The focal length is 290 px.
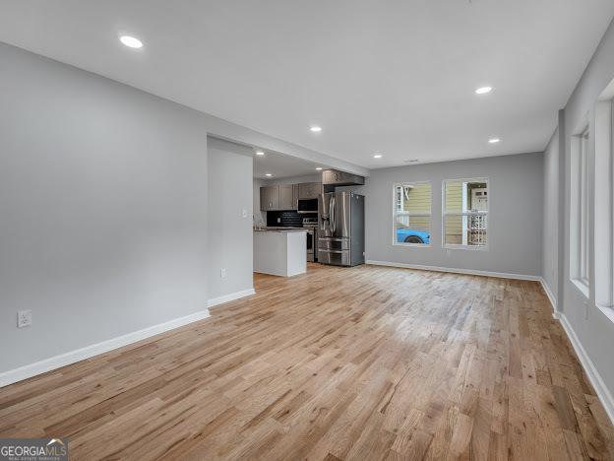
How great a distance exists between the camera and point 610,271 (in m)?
2.12

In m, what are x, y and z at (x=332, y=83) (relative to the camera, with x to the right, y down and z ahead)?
(0.24, -1.38, 2.76)

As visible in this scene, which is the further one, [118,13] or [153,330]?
[153,330]

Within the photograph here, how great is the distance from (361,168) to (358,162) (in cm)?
63

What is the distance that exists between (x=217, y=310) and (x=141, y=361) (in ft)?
4.37

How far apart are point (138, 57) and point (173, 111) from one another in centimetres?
85

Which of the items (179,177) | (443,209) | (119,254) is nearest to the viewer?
(119,254)

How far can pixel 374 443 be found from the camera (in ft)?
5.00

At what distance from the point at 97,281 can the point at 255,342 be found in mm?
1501

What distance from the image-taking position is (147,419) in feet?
5.68

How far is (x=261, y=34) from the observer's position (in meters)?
2.02

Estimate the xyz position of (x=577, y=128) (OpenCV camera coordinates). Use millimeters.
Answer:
(2547, -961, 2762)

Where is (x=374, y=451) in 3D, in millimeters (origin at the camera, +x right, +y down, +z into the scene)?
(339, 1109, 1471)

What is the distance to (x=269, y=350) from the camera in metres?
2.64

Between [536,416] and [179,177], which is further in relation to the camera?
[179,177]

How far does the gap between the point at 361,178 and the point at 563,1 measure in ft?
19.0

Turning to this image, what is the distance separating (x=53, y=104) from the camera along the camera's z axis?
2322mm

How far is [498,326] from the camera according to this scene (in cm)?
321

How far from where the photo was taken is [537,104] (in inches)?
127

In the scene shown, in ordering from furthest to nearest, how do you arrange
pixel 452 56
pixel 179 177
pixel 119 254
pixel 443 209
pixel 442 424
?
pixel 443 209, pixel 179 177, pixel 119 254, pixel 452 56, pixel 442 424

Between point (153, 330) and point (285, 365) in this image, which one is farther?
point (153, 330)

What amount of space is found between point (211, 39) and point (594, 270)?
3233 mm

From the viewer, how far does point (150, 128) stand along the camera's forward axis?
2.95 meters
